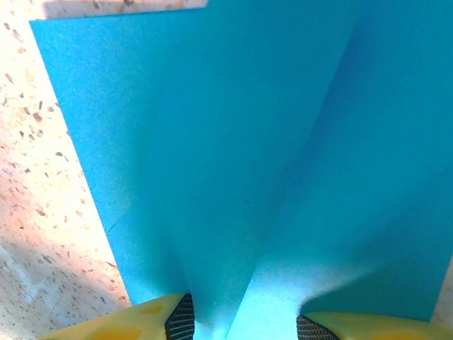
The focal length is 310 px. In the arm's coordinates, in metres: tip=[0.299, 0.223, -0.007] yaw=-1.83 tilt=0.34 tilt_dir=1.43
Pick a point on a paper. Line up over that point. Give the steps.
Paper: pixel (259, 134)
Spot straight below the gripper: (256, 309)
Offset right in the image ≈ 0.003 m
Offset up in the image ≈ 0.055 m
Image right, in the arm's axes = (cos(yaw), sin(yaw)) = (cos(-1.83), sin(-1.83)) = (-0.256, -0.967)
Image up, in the arm's axes = (-sin(yaw), cos(yaw)) = (0.967, -0.256)
Move = offset right · image right + offset up · image up = 0.003 · (-0.256, -0.967) + 0.055 · (0.967, -0.256) = (0.052, -0.017) m
New position = tip + move = (0.299, 0.223) + (0.052, -0.017) = (0.351, 0.206) m
Length of the move = √(0.052² + (-0.017)²) = 0.055 m
Already lined up (within 0.02 m)? 0.055 ≥ 0.02, so no
